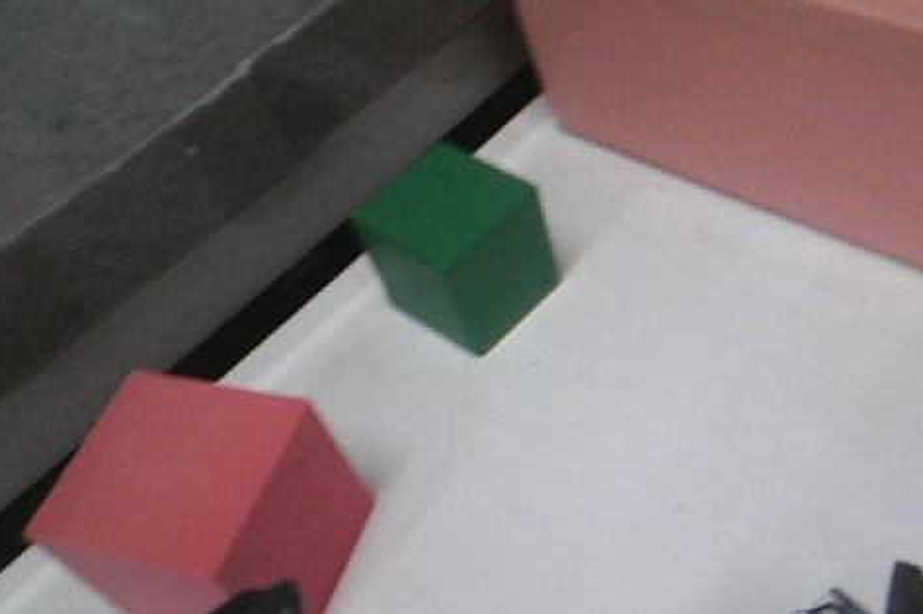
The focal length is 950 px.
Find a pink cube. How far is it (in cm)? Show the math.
Location: (203, 492)
Endpoints: (84, 444), (343, 566)
Apparent size = √((343 − 84)² + (566 − 444)²) = 286 px
True size ≈ 8.3 cm
Depth = focal length × true size / apparent size = 950 × 8.3 / 286 = 27.6 cm
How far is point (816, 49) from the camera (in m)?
0.300
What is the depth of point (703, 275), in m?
0.366
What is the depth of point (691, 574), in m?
0.295
